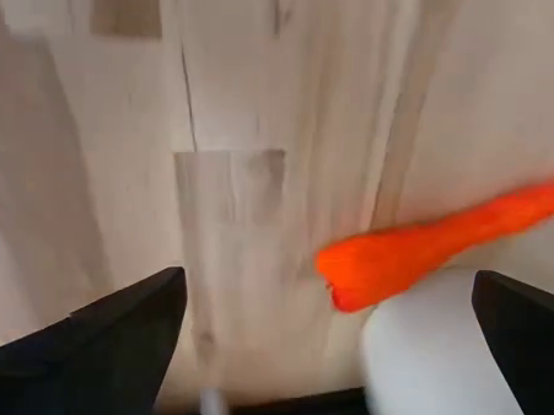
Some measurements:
To tap the pepper @ <446, 241> on the edge nearest to the gripper, which edge should the gripper aim for, right or left as seen by the camera?
Answer: left
If a plan requires the pepper @ <446, 241> to be right of the gripper in the camera view, is that requirement met?
Answer: yes
Poking the white pot @ <435, 362> so it moves away from the image's vertical centre line: right or left side?
Answer: left
